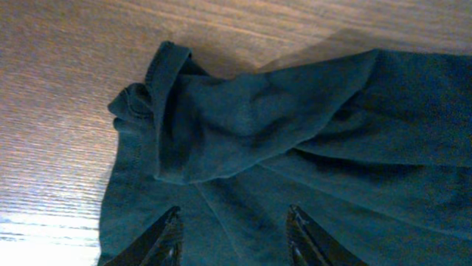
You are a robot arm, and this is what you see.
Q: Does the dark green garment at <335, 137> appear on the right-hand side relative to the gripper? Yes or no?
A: Yes
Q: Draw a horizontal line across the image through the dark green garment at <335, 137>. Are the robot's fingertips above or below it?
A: Below
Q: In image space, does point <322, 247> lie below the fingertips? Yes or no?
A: Yes
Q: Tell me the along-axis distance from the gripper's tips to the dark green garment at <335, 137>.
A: 7.5 centimetres
